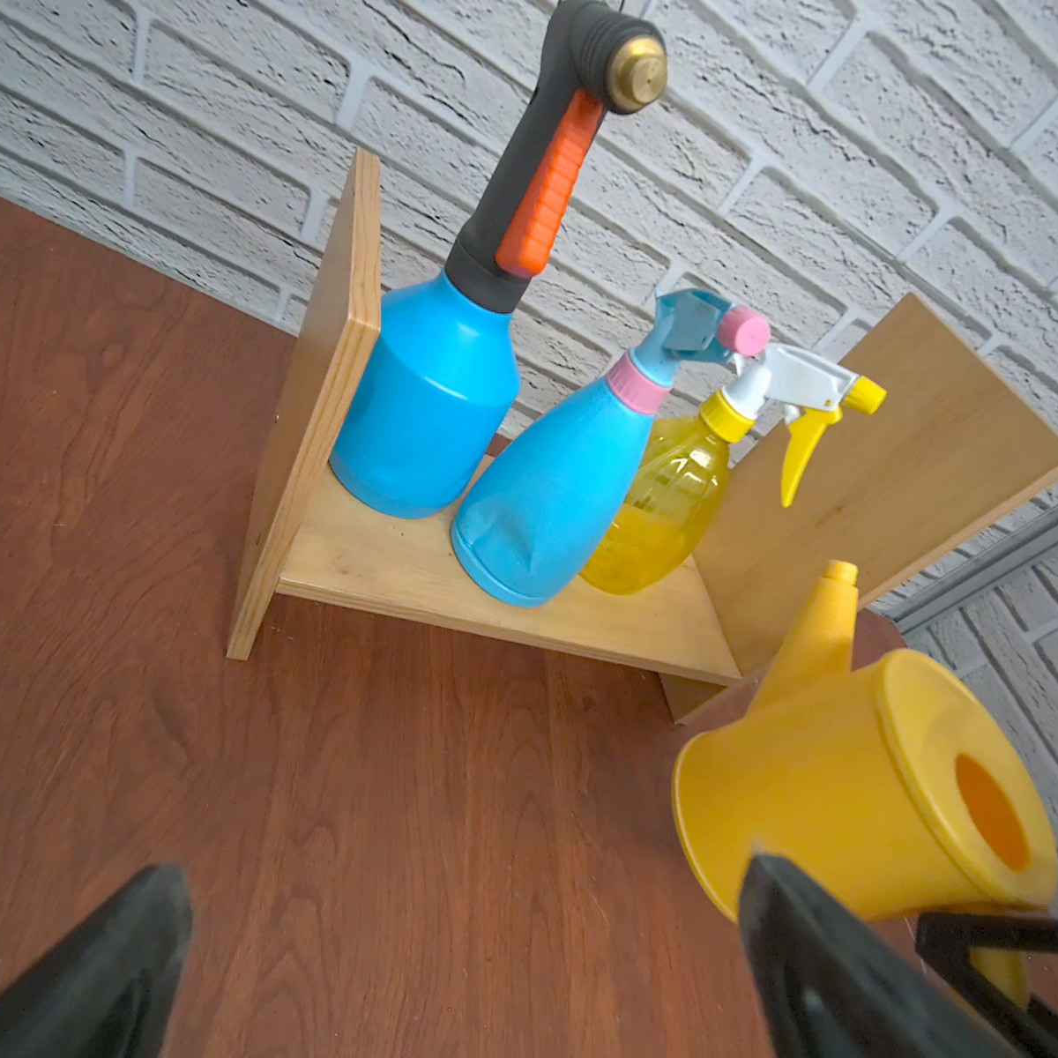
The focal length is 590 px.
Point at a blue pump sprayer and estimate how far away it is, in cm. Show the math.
Location: (539, 509)
Endpoints: (479, 585), (717, 296)
Size in the image = sqrt((717 - 479)^2 + (585 - 296)^2) = 374 px
Real size ≈ 19.1 cm
Depth = focal length * real size / size in the image = 590 * 19.1 / 374 = 30.1 cm
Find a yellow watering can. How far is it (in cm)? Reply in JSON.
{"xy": [868, 777], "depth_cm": 22.6}
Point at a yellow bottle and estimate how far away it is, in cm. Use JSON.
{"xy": [680, 482], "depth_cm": 37.0}
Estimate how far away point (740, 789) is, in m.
0.271
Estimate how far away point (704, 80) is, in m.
0.444
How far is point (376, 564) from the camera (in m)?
0.339
